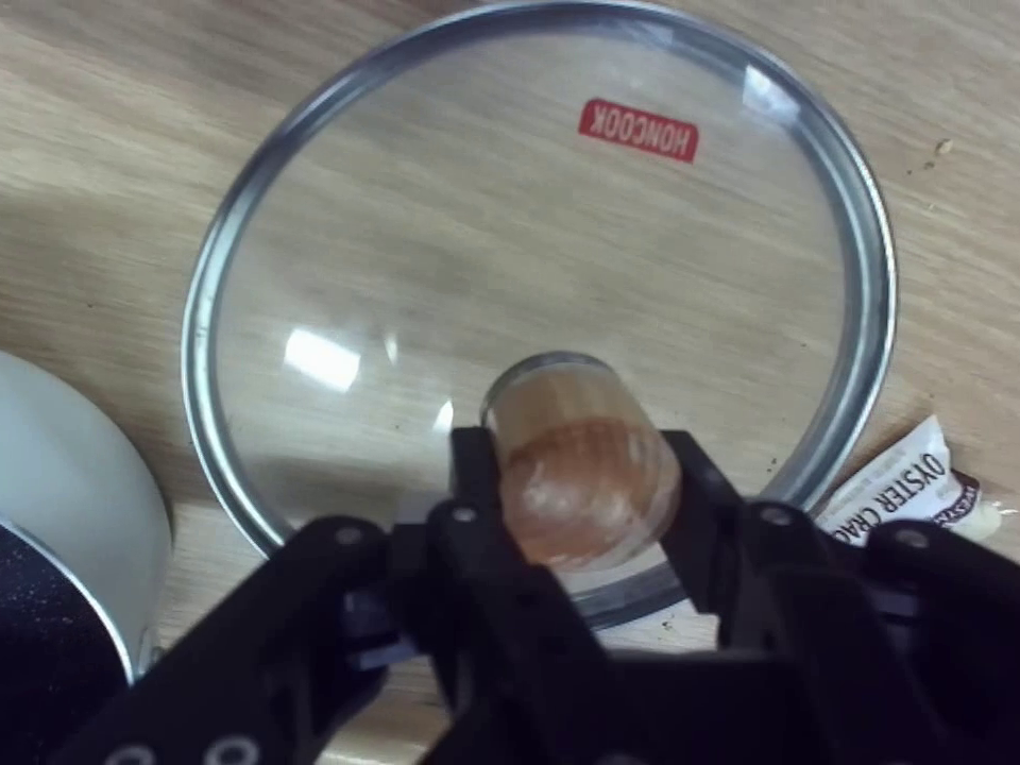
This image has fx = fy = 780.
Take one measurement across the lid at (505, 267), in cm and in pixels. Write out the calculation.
Physical size ≈ 16.3 cm
Opposite edges: (191, 294), (888, 236)
Size in the image = √((888 - 191)² + (294 - 236)²) = 699 px
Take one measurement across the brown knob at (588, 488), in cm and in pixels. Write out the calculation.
Physical size ≈ 4.7 cm
Opposite edges: (509, 369), (633, 556)
Size in the image = √((633 - 509)² + (556 - 369)²) = 224 px
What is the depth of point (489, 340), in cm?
28.0
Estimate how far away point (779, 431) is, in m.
0.317
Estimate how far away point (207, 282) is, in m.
0.177
